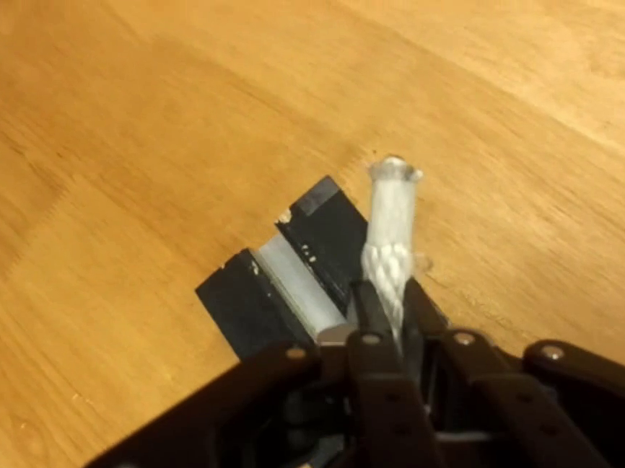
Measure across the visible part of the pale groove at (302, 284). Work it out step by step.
True size ≈ 1.4 cm
Edges: (283, 297), (314, 276)
Apparent size = sqrt((314 - 283)^2 + (297 - 276)^2) = 37 px
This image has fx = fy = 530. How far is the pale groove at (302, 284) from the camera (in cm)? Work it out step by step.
Distance from the camera = focal length * true size / apparent size = 530 * 1.4 / 37 = 20.1 cm
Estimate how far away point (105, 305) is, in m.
0.28
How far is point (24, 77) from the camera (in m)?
0.32
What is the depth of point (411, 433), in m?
0.09
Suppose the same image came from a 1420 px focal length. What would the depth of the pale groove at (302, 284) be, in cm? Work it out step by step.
Distance from the camera = focal length * true size / apparent size = 1420 * 1.4 / 37 = 53.7 cm
